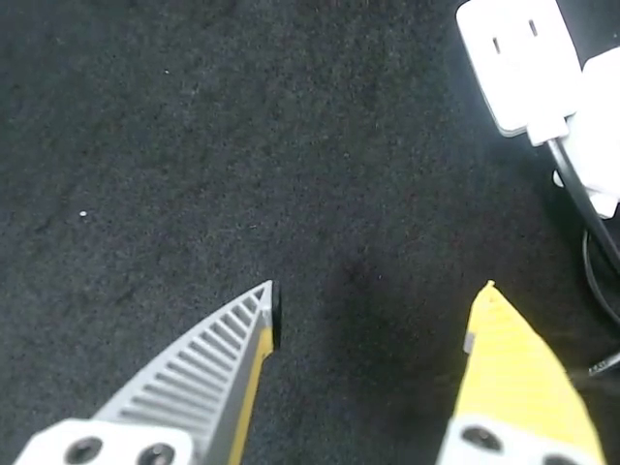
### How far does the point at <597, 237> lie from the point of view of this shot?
14.8 cm

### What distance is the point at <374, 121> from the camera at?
16.7 cm

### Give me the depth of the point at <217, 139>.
16.7 cm

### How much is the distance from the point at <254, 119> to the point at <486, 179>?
9.0 cm

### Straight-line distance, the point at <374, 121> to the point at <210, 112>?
6.2 cm

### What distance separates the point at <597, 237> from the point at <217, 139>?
13.7 cm

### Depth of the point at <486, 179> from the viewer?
16.6 cm

